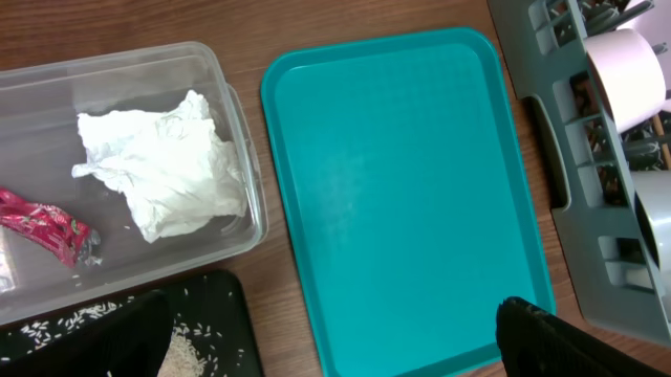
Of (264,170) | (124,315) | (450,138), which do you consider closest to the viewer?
(124,315)

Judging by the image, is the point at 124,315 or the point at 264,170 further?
the point at 264,170

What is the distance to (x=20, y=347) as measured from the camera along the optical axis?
13.27 inches

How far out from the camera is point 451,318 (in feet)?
1.372

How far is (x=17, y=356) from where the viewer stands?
0.336m

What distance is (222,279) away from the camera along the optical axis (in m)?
0.374

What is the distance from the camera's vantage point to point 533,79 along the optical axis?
1.399 ft

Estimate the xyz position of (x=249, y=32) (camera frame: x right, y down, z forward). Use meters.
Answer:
(-0.103, -0.185, 0.399)

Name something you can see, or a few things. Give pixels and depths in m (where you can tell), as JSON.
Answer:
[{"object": "red wrapper", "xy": [43, 227], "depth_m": 0.321}, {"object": "crumpled napkin", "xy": [168, 167], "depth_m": 0.341}, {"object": "clear tub", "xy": [105, 63]}]

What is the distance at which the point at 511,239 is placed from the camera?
0.438 metres

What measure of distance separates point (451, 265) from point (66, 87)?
1.439 ft

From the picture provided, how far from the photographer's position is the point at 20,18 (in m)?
0.361

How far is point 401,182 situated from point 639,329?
310 mm

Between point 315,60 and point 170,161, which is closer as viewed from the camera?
point 170,161

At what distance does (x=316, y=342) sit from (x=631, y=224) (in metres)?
0.361

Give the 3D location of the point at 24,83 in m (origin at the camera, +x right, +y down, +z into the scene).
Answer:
(-0.248, -0.085, 0.268)

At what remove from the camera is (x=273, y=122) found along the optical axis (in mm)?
389

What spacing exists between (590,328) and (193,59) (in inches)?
22.71
